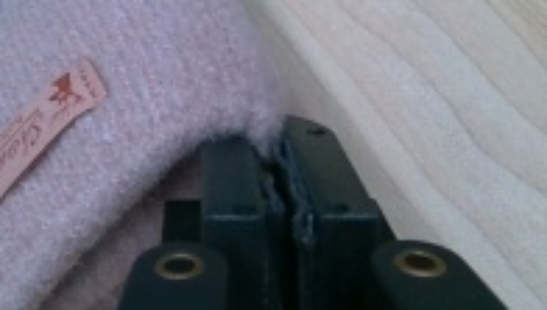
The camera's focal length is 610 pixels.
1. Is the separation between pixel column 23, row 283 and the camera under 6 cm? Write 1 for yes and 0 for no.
0
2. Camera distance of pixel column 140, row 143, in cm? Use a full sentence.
Pixel column 140, row 143 has a depth from the camera of 9.7 cm.
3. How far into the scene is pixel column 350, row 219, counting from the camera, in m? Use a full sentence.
The distance from the camera to pixel column 350, row 219 is 0.077 m.
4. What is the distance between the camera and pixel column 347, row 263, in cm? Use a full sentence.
The z-distance from the camera to pixel column 347, row 263 is 7.7 cm.
